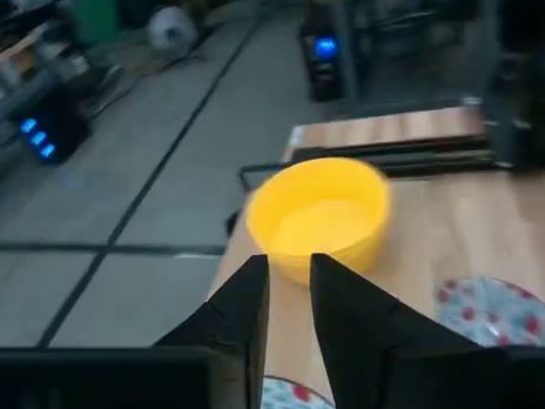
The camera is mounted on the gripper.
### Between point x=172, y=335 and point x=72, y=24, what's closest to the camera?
point x=172, y=335

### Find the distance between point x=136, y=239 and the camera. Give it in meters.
around 2.07 metres

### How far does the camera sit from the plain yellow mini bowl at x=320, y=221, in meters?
around 0.34 metres

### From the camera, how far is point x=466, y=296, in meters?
around 0.42 metres

